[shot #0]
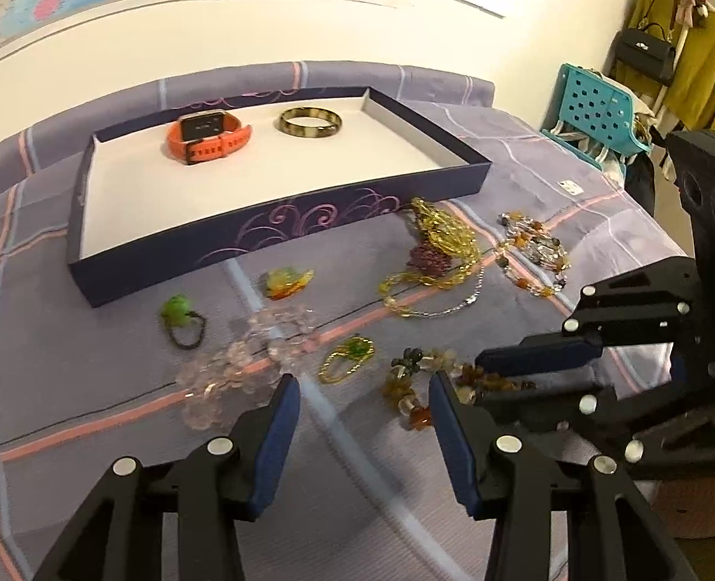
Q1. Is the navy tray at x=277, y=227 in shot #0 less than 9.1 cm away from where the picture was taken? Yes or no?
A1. no

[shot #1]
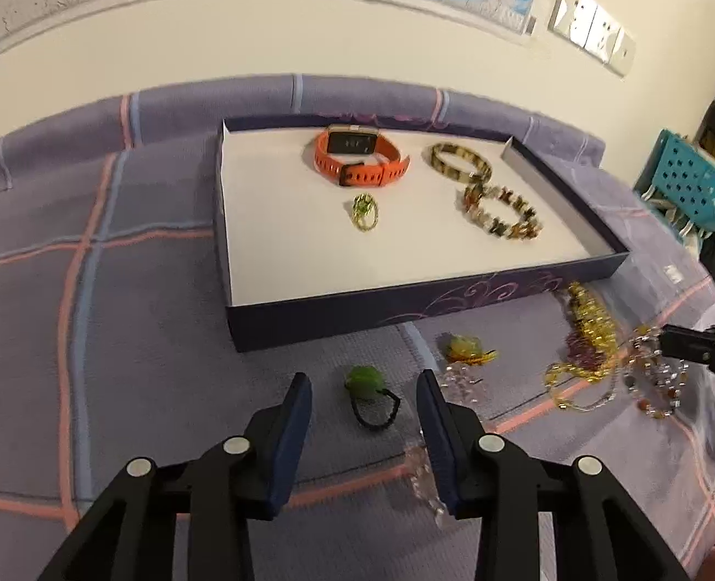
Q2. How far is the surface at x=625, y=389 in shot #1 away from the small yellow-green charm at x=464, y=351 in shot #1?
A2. The distance is about 12.7 cm.

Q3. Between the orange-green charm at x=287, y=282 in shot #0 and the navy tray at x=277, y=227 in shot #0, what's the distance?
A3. It comes to 3.6 cm.

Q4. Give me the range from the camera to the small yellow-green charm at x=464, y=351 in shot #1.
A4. The camera is 15.3 cm from the small yellow-green charm at x=464, y=351 in shot #1.

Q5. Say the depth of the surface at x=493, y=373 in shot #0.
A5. About 14.4 cm.

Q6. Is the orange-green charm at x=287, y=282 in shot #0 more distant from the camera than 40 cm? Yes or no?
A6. no

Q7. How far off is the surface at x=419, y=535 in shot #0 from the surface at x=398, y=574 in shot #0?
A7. approx 1.8 cm

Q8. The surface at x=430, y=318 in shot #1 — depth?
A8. The surface at x=430, y=318 in shot #1 sits about 17.3 cm away.

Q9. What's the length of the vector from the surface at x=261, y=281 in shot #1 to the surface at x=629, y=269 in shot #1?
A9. About 32.6 cm, straight-line.

